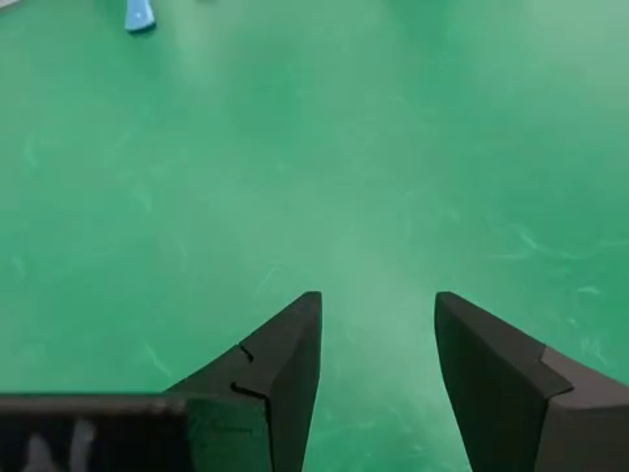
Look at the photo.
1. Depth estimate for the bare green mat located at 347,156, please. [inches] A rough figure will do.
The distance from the camera to the bare green mat located at 347,156 comes out to 9 inches.
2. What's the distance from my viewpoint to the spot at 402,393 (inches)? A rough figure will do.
The camera sees the spot at 402,393 at a depth of 7 inches.
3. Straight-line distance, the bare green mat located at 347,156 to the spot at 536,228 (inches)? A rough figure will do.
Measured point to point, the bare green mat located at 347,156 and the spot at 536,228 are 4 inches apart.
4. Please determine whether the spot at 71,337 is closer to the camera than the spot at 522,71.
yep
